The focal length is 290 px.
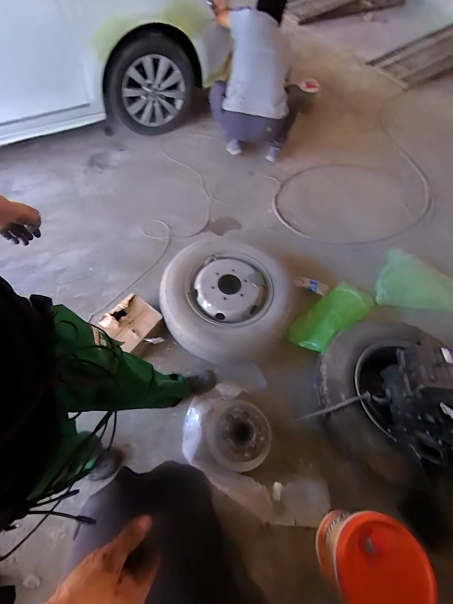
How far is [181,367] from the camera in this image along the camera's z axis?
1.337m

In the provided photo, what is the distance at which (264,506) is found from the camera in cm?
106.4

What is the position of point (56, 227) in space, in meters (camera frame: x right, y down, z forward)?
(-0.973, -0.424, 1.561)

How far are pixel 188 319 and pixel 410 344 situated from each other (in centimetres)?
90.4

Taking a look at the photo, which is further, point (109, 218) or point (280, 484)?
point (109, 218)

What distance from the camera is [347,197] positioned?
1.838 metres

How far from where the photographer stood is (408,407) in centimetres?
103.4

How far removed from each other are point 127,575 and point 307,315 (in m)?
1.217

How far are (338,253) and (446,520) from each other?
48.46 inches

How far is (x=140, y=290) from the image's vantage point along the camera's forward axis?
56.84 inches

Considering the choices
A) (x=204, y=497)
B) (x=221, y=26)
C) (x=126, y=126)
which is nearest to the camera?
(x=204, y=497)

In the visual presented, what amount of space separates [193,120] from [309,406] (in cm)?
197.8

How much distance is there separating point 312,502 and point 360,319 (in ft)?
2.477

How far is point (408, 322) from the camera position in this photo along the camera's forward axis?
1378 mm

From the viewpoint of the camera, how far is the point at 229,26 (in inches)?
63.14

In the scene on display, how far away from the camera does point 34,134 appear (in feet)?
6.097

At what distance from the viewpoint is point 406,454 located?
1.025 meters

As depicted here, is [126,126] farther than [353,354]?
Yes

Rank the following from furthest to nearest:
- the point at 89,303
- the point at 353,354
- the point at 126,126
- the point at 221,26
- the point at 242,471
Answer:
the point at 126,126
the point at 221,26
the point at 89,303
the point at 353,354
the point at 242,471

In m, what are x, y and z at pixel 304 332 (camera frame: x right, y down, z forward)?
(0.344, 0.133, 1.348)

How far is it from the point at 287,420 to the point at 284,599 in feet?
1.867

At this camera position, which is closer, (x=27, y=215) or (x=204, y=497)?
(x=27, y=215)

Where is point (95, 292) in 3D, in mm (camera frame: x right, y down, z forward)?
(-681, -51, 1443)
